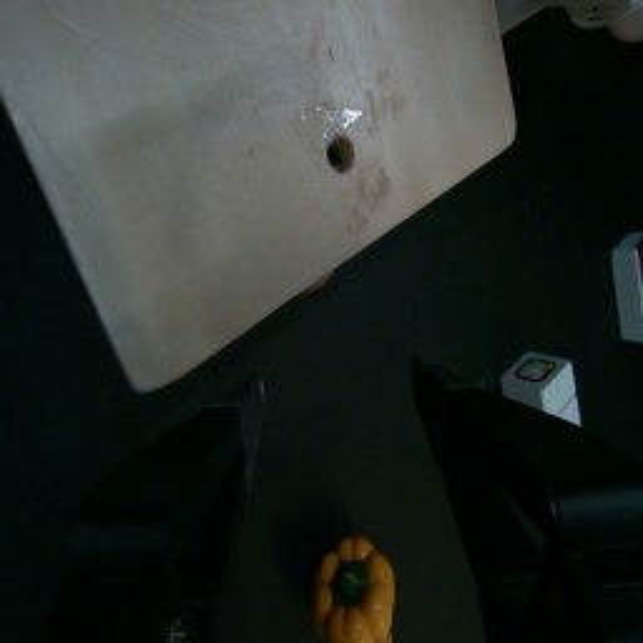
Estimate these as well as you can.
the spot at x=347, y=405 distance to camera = 10.6 inches
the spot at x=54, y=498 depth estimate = 7.8 inches
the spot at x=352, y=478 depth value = 10.8 inches
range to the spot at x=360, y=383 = 10.7 inches
